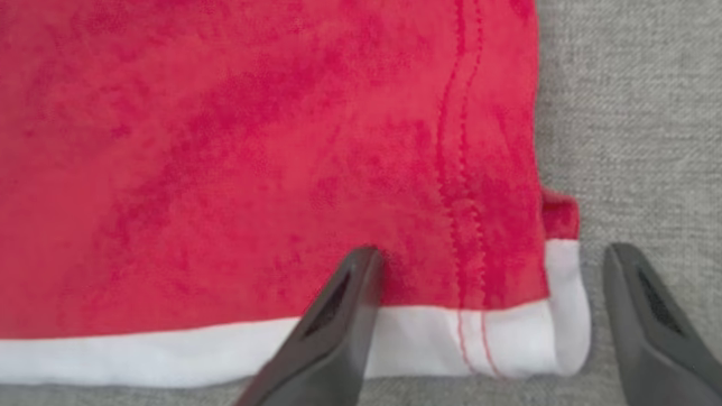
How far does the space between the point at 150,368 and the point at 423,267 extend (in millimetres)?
61

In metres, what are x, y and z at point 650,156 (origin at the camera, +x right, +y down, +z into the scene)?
(0.051, -0.008, 0.091)

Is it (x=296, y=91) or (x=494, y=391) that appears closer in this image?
(x=494, y=391)

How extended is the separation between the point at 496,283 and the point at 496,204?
0.013 m

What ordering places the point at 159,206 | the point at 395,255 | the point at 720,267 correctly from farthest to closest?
the point at 159,206 → the point at 395,255 → the point at 720,267

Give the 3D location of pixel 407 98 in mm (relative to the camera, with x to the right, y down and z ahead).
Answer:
(9, -20, 108)

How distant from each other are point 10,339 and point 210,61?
0.074 meters

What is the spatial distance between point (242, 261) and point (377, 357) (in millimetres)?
34

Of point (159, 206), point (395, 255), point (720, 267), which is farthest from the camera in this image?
point (159, 206)

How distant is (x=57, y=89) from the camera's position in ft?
0.461

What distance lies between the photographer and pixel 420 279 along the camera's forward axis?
0.328 feet

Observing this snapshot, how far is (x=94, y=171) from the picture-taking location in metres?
0.135

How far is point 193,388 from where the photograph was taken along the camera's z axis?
4.78 inches

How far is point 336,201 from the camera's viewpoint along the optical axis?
4.36 inches

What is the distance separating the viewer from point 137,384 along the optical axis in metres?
0.126

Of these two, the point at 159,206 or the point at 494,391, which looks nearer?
the point at 494,391

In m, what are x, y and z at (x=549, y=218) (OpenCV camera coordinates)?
(0.033, 0.003, 0.094)

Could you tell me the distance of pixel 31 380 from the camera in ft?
0.450

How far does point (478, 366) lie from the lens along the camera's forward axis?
0.311 feet

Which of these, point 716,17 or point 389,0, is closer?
point 716,17

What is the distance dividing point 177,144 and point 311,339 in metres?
0.062

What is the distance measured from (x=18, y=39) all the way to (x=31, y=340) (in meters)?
0.067

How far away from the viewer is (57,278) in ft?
0.447
